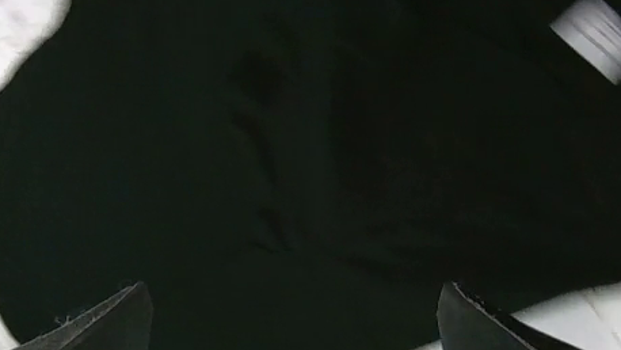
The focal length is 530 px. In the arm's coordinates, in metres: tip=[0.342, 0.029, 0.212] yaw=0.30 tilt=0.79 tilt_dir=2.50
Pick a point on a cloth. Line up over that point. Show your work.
Cloth: at (304, 114)
Spot straight below the gripper: (462, 190)
Error right in the picture ≈ -0.100 m
Error up in the picture ≈ 0.041 m
Picture right, in the arm's axes = (cos(yaw), sin(yaw)) = (cos(0.30), sin(0.30)) = (0.955, 0.296)
Picture up, in the arm's axes = (-sin(yaw), cos(yaw)) = (-0.296, 0.955)
Move = error right * picture right + error up * picture up = -0.100 * (0.955, 0.296) + 0.041 * (-0.296, 0.955) = (-0.108, 0.010) m
New position = tip + move = (0.342, 0.029) + (-0.108, 0.010) = (0.234, 0.039) m
Distance to move = sqrt((-0.108)^2 + 0.010^2) = 0.108 m
Lined up before moving (within 0.02 m)? 0.108 >= 0.02, so no
